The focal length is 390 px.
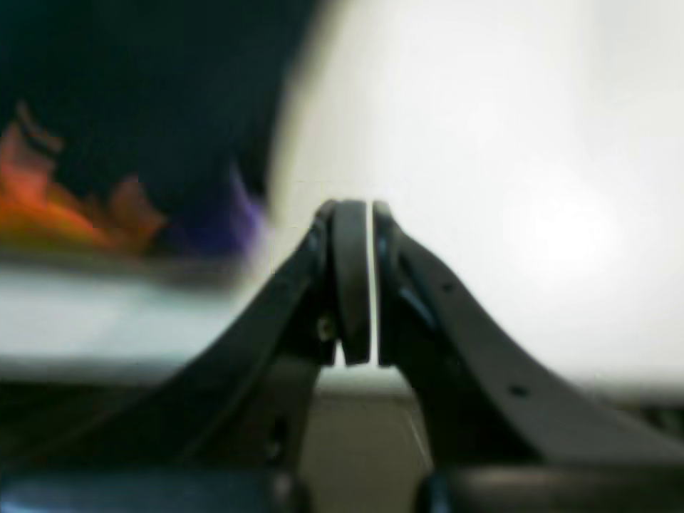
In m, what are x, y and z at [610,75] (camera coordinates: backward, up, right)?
(-0.204, 0.100, 0.148)

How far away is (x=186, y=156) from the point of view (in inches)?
7.50

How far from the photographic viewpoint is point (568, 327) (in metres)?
0.189

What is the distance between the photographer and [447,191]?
0.647ft

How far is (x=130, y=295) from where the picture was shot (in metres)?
0.192

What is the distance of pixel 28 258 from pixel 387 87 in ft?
0.640

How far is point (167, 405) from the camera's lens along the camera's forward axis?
2.15 inches

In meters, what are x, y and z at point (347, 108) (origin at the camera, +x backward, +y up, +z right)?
(-0.204, 0.077, 0.003)

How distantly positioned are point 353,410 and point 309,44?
7.33 inches

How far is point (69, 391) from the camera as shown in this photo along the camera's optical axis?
0.185 metres

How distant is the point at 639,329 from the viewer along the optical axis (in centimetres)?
18.8

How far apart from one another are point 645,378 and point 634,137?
0.127m

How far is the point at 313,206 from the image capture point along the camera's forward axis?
0.196m

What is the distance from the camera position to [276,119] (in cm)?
20.2

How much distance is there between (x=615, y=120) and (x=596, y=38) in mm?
49

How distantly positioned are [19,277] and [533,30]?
0.956 ft

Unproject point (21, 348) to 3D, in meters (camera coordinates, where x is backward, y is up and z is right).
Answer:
(-0.190, -0.043, -0.148)

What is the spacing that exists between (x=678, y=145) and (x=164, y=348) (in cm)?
28.5
